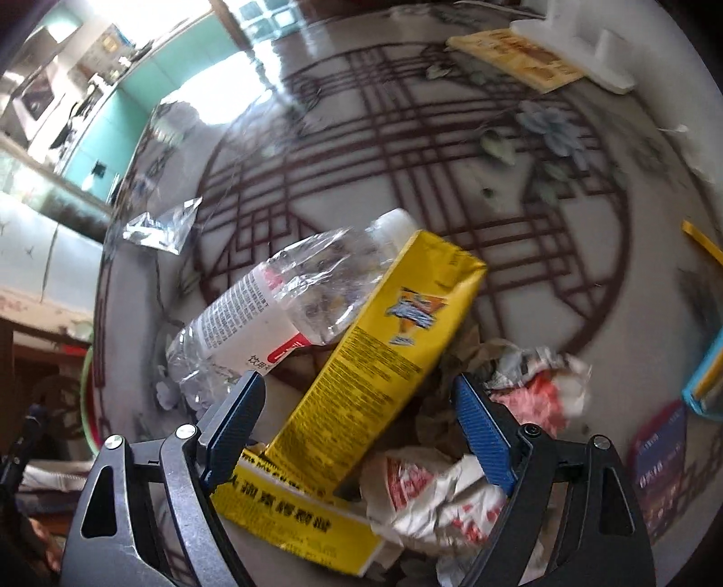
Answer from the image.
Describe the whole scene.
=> A gripper is reaching over a glossy patterned table with a pile of litter on it, including an empty plastic bottle, drink cartons and crumpled wrappers. Other small items lie around the table's edges. A kitchen area with greenish cabinets is visible in the background at the upper left.
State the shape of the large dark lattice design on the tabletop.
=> Round, like a circle
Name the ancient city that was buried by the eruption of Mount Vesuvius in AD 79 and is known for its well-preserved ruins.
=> Pompeii
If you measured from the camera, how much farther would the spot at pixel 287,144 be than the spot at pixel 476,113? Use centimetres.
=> Around 3.8 cm deeper.
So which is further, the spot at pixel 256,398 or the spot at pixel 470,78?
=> The spot at pixel 470,78, by depth.
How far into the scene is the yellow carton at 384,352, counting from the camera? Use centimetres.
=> I'd estimate 11.3 cm.
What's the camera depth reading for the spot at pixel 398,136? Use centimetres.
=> Around 21.2 cm.
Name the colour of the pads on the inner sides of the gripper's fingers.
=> The pads are blue.
